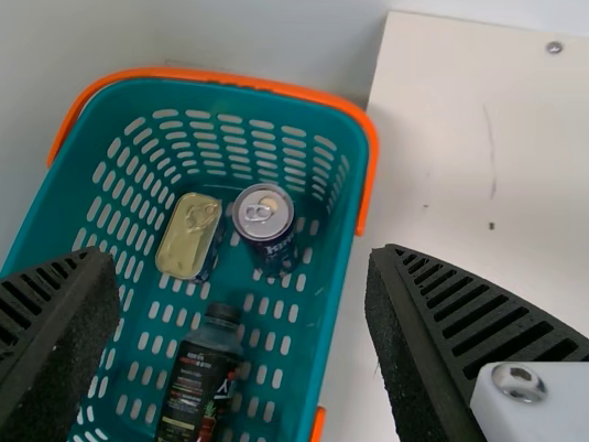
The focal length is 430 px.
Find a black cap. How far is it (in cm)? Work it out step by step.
Position in the image: (220, 311)
Edges: (207, 308), (240, 316)
Span in the image = sqrt((240 - 207)^2 + (316 - 308)^2) = 34 px
Real span: about 3.5 cm
Distance from the camera = focal length * real span / span in the image = 430 * 3.5 / 34 = 44.3 cm
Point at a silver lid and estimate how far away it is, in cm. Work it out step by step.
Position in the image: (262, 214)
Edges: (233, 212), (293, 212)
Span in the image = 293 - 233 = 60 px
Real span: about 5.4 cm
Distance from the camera = focal length * real span / span in the image = 430 * 5.4 / 60 = 38.7 cm
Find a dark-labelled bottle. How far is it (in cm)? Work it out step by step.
Position in the image: (203, 375)
Edges: (170, 379), (232, 396)
Span in the image = sqrt((232 - 170)^2 + (396 - 379)^2) = 64 px
Real span: about 6.5 cm
Distance from the camera = focal length * real span / span in the image = 430 * 6.5 / 64 = 43.7 cm
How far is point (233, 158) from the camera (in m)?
0.51
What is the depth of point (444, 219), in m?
0.38
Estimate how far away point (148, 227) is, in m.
0.51
